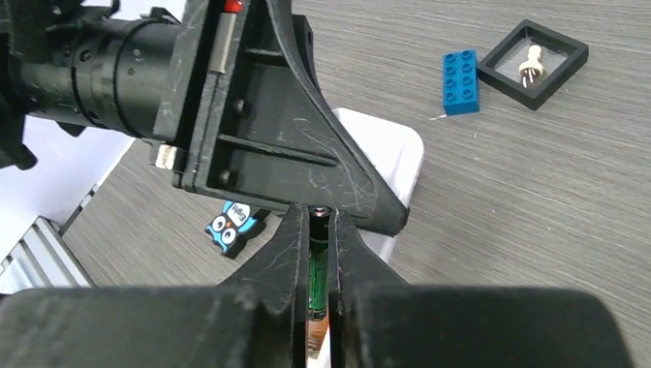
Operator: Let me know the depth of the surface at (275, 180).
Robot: 17.3 cm
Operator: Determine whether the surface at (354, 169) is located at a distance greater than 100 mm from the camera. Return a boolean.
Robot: true
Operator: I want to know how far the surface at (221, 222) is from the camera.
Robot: 46.7 cm
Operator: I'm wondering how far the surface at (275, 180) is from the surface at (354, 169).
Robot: 3.3 cm
